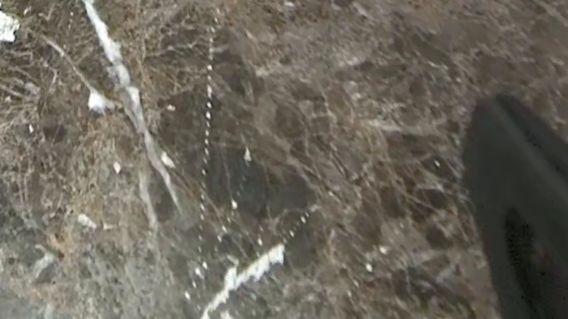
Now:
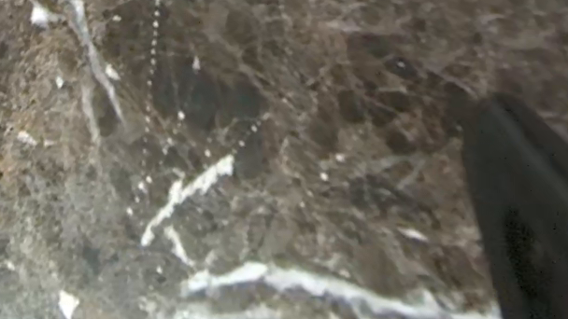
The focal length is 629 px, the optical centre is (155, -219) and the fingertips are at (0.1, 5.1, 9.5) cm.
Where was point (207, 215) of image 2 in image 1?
[261, 301]
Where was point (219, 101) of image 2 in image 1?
[269, 192]
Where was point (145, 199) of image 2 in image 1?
[201, 284]
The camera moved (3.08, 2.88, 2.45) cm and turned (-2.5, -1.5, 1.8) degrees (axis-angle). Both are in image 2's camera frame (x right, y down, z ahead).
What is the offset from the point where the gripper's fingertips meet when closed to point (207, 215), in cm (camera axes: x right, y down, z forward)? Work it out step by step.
Same point in image 1: (261, 301)
Lens distortion: small
With the camera's turn undone = (261, 301) rotated by (2.5, 1.5, -1.8) degrees = (290, 255)
Parallax in x = 290 - 207 = 83 px
Pixels from centre = 290 - 155 = 135 px
Depth = (focal length × move right - pixels from centre × move ahead) / parallax = (629 × 3.08 - 135 × 2.45) / 83 = (1937.32 - 330.75) / 83 = 1606.57 / 83 = 19.4 cm
Right of the camera ≈ 1.6 cm
Down from the camera ≈ 12.5 cm
From the fingertips = (right, down, depth) - fingertips = (1.6, 12.5, 19.4) - (0.1, 5.1, 9.5) = (1.5, 7.4, 9.9) cm
If I closed now, would that point be between the fingertips? no
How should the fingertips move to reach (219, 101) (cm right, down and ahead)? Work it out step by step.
Same point in image 1: (269, 192)
Lens distortion: small
With the camera's turn undone = (269, 192) rotated by (2.5, 1.5, -1.8) degrees = (295, 152)
Parallax in x = 295 - 219 = 76 px
Pixels from centre = 295 - 155 = 140 px
Depth = (focal length × move right - pixels from centre × move ahead) / parallax = (629 × 3.08 - 140 × 2.45) / 76 = (1937.32 - 343) / 76 = 1594.32 / 76 = 21.0 cm
Right of the camera ≈ 2.1 cm
Down from the camera ≈ 10.0 cm
From the fingertips = (right, down, depth) - fingertips = (2.1, 10.0, 21.0) - (0.1, 5.1, 9.5) = (2.0, 4.9, 11.5) cm
If I closed now, would that point be between the fingertips? no
